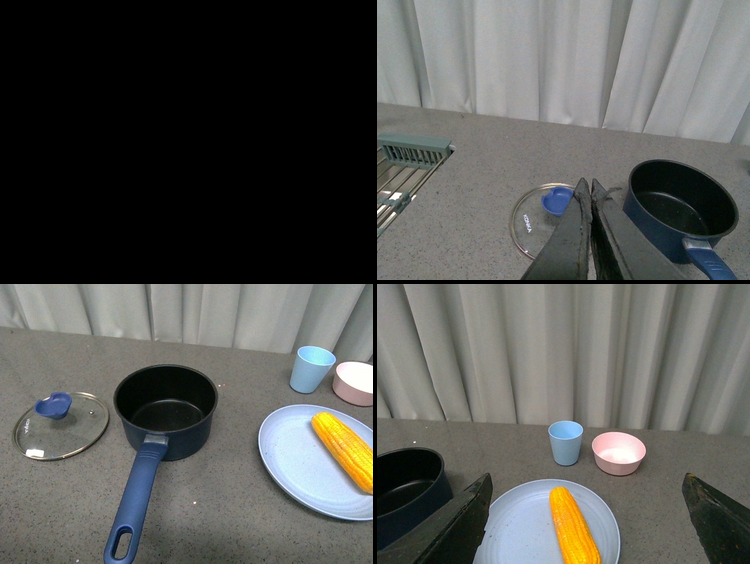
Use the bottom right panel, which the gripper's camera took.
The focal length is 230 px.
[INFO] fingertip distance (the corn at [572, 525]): 269 mm
